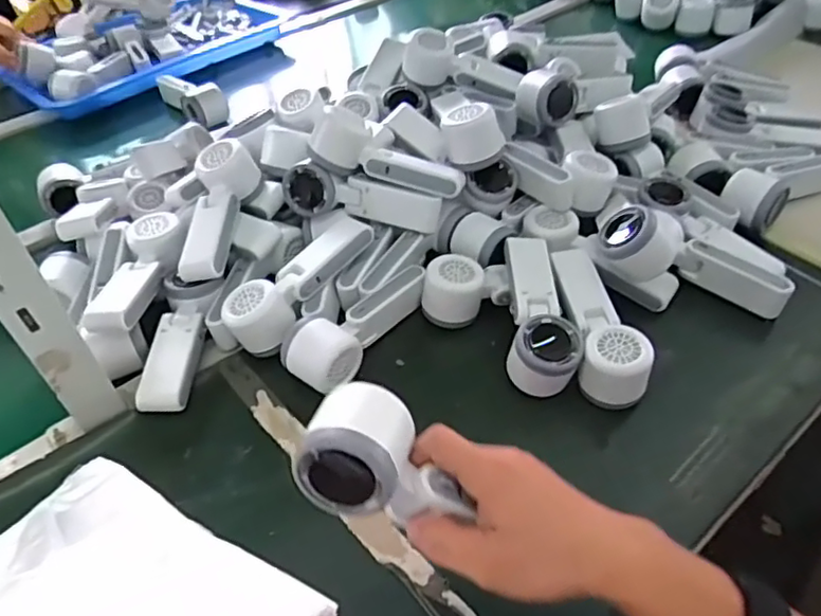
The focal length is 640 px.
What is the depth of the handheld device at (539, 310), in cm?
60.5
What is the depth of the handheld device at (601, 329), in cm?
59.5
